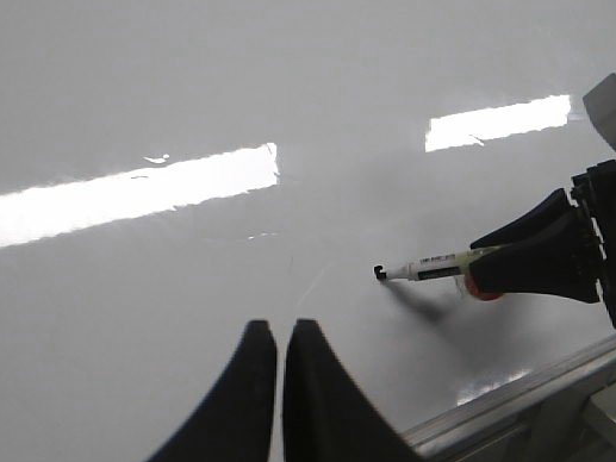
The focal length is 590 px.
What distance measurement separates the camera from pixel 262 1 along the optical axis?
47.2cm

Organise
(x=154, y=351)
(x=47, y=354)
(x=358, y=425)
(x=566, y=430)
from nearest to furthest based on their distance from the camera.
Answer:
(x=358, y=425), (x=47, y=354), (x=154, y=351), (x=566, y=430)

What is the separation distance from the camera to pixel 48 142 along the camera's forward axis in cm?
35.0

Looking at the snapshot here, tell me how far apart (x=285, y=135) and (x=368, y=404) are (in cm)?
36.7

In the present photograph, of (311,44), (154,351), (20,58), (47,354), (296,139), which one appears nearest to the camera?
(47,354)

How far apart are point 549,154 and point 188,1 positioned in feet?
1.205

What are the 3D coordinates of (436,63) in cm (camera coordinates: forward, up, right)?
(55.1, 15.8, 12.1)

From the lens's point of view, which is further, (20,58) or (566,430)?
(566,430)

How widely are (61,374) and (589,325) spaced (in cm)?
41.5

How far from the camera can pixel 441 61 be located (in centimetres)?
55.4

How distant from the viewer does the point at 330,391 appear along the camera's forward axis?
0.287 feet

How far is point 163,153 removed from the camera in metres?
0.384

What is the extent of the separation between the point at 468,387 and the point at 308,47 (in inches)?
11.41

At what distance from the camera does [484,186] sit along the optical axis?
0.517m

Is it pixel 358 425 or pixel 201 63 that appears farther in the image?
pixel 201 63

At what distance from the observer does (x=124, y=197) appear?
360 mm

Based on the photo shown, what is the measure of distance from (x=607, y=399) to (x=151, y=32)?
2.005ft

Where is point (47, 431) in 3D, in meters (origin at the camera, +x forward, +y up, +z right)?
(0.299, -0.100, -0.131)

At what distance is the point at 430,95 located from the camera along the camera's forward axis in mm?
530

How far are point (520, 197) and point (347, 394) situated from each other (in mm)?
485

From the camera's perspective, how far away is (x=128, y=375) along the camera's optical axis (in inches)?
12.80

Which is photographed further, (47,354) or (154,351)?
(154,351)

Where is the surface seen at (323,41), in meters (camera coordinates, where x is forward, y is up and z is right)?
(0.490, 0.161, 0.013)
